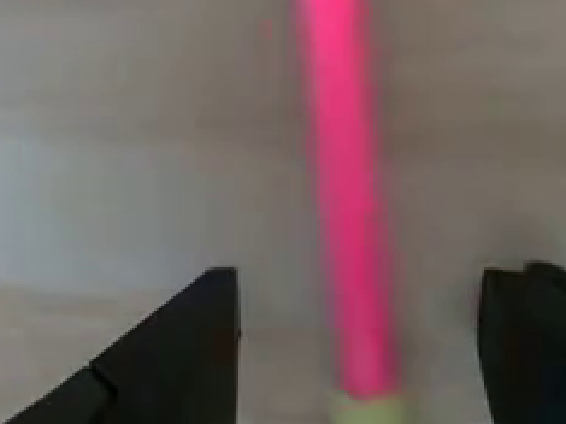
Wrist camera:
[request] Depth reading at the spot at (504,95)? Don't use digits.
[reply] eleven centimetres
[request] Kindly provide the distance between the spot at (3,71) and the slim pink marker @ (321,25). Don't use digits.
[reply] five centimetres
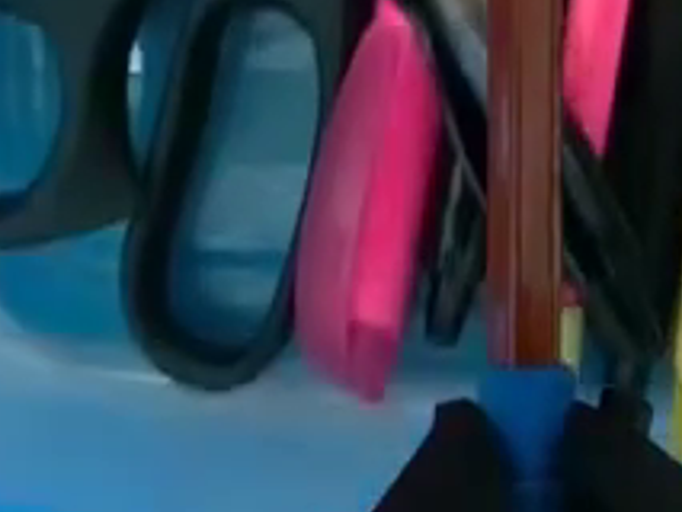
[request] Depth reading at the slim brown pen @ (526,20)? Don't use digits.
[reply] ten centimetres
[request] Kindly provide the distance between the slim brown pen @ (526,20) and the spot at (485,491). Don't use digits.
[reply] five centimetres
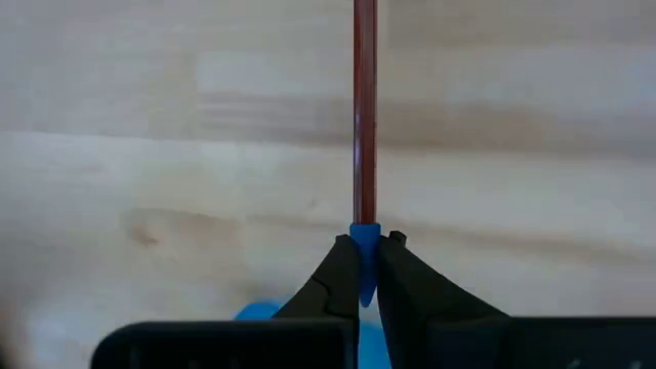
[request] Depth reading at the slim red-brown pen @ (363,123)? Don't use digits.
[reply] ten centimetres
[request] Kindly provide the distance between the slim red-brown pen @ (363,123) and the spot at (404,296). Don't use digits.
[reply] five centimetres
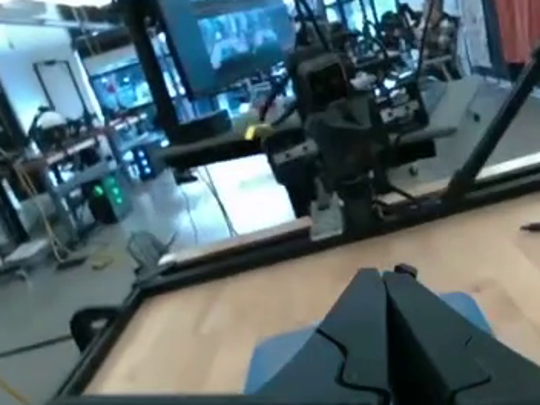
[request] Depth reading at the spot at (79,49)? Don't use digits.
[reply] five hundred thirteen centimetres
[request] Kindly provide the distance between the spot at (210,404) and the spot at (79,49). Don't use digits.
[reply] five hundred sixty-four centimetres
